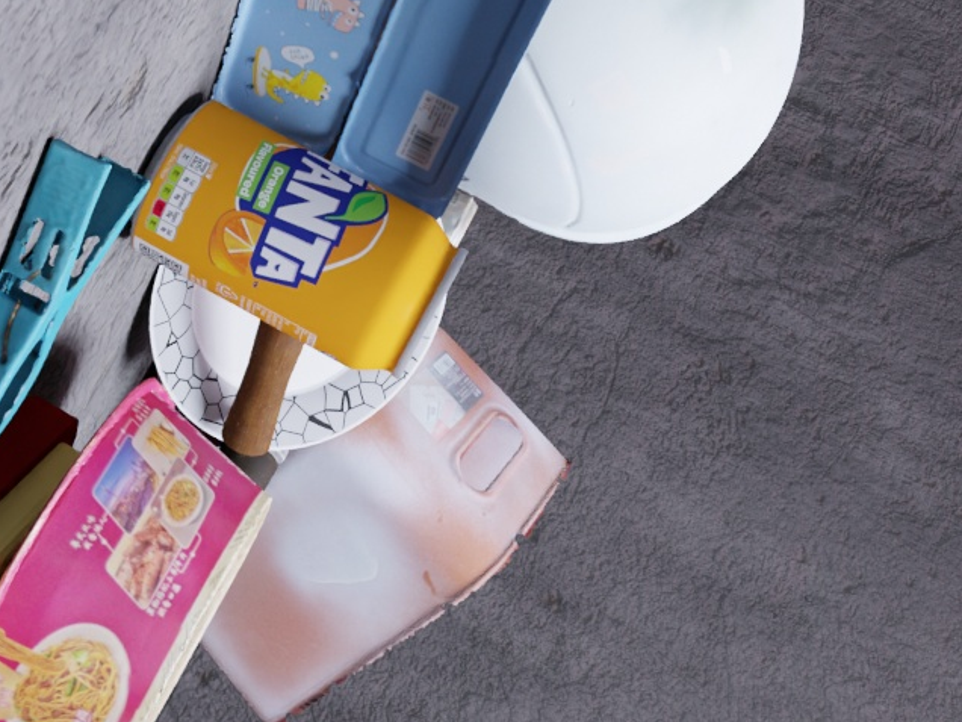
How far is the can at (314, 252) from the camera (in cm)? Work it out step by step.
Endpoints: (155, 159), (426, 307)
Actual size ≈ 14.2 cm
Size in the image = √((426 − 155)² + (307 − 159)²) = 309 px
Focal length ≈ 1390 px
Depth = focal length × actual size ÷ size in the image = 1390 × 14.2 ÷ 309 = 63.9 cm
